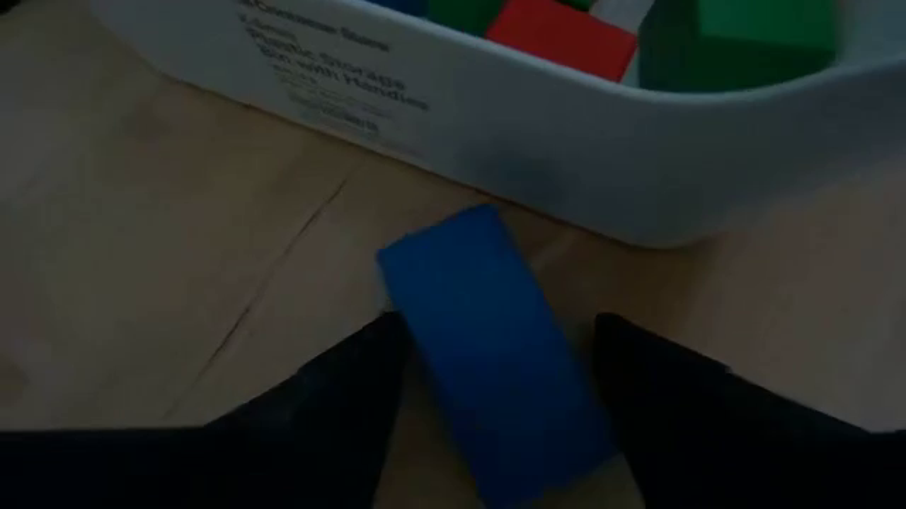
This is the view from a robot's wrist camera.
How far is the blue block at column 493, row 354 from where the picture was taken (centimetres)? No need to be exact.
9 cm
